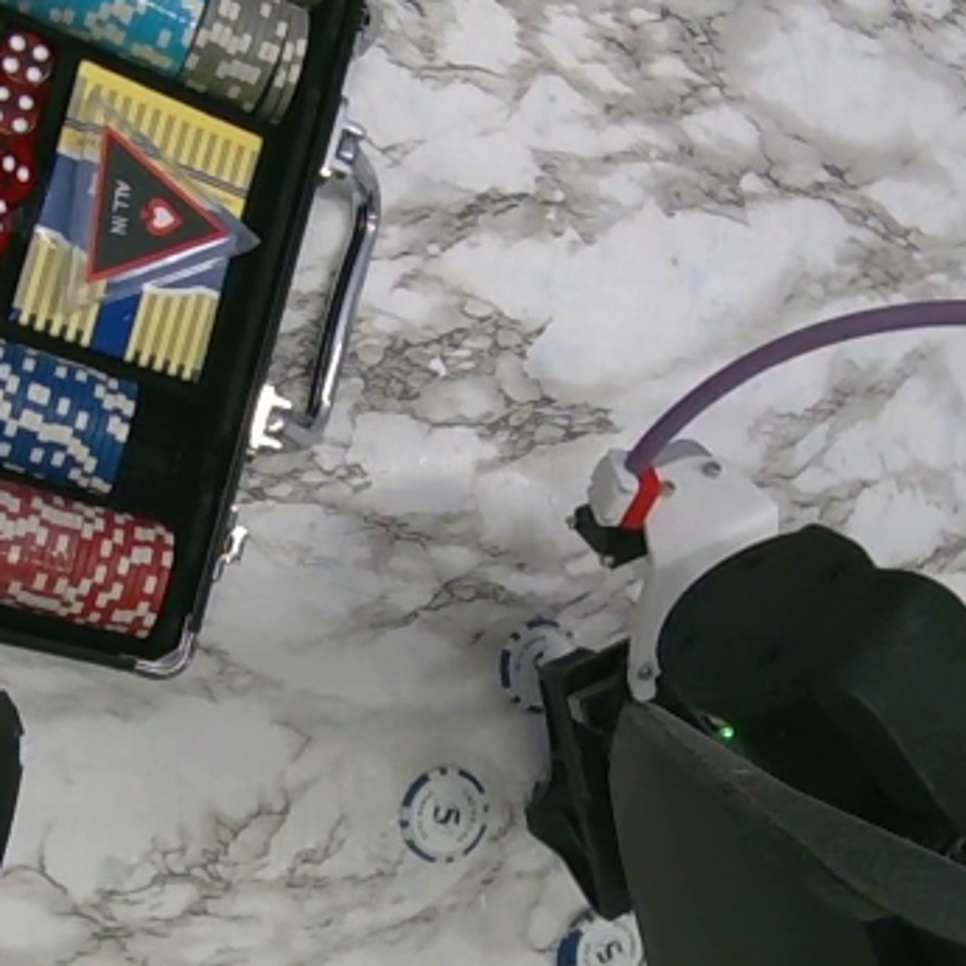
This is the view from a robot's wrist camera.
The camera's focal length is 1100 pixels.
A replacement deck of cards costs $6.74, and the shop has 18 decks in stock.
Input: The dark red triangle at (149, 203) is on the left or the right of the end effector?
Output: Left.
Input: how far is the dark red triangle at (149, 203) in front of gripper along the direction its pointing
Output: Approx. 25.1 cm.
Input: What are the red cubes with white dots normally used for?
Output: Rolling random numbers in games
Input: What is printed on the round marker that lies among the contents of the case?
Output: The marker is triangular, not round, and it reads "ALL IN" beside a spade symbol.
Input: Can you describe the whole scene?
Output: An open black case with a metal handle sits on a white marbled surface, holding rows of poker chips, red dice and a triangular marker. A few loose chips lie on the surface, next to a dark gripper-like device with a white part and a purple cable.
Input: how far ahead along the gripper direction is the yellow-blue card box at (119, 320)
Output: Approx. 22.6 cm.
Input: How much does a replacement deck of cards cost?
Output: $6.74
